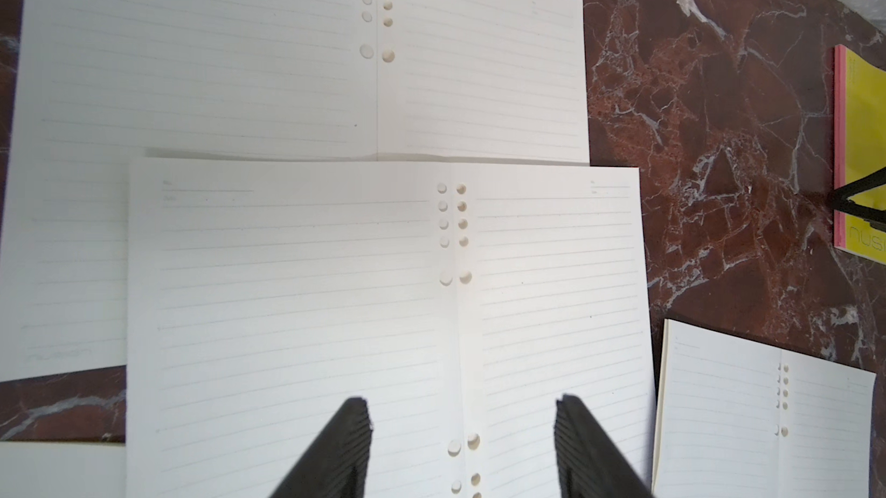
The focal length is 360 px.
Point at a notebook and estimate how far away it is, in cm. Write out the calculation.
Position in the image: (438, 289)
Endpoints: (127, 346), (650, 346)
Size in the image = 650 - 127 = 523 px
Actual size ~ 30.4 cm
Distance from the camera = focal length * actual size / size in the image = 360 * 30.4 / 523 = 20.9 cm
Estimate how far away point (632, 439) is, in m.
0.254
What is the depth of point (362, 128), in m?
0.201
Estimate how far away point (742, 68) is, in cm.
33.6
